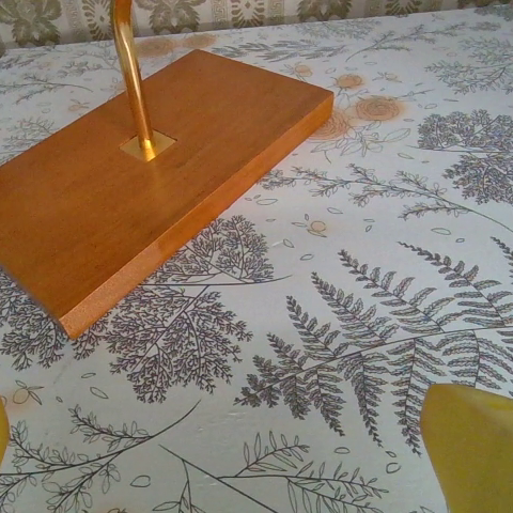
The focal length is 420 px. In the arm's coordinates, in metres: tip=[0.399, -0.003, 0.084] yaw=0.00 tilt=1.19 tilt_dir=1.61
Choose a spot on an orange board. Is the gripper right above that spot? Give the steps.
Orange board: pixel (141, 181)
Where the gripper would land: (230, 486)
Error right in the image ≈ -0.041 m
Error up in the image ≈ 0.144 m
Image right, in the arm's axes = (cos(yaw), sin(yaw)) = (cos(0.00), sin(0.00)) = (1.000, 0.000)
Image up, in the arm's axes = (-sin(yaw), cos(yaw)) = (0.000, 1.000)
Move = error right × image right + error up × image up = -0.041 × (1.000, 0.000) + 0.144 × (0.000, 1.000) = (-0.041, 0.144) m
Goal = tip + move = (0.399, -0.003) + (-0.041, 0.144) = (0.358, 0.141) m
Length of the move = √((-0.041)² + 0.144²) = 0.150 m
Lined up (within 0.02 m)? 0.150 ≥ 0.02, so no
